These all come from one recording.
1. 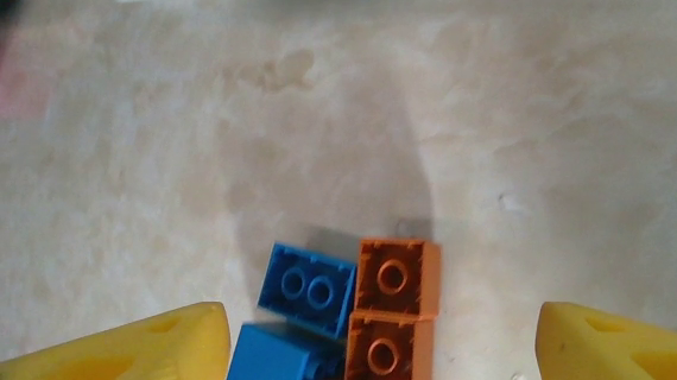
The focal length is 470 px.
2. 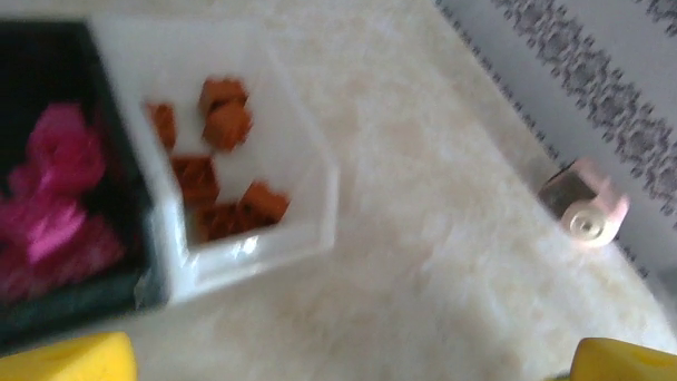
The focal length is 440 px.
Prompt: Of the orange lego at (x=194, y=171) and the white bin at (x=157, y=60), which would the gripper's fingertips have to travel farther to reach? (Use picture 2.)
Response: white bin

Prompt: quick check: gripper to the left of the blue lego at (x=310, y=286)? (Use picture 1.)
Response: no

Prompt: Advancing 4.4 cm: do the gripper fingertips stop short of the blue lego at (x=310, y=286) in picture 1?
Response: yes

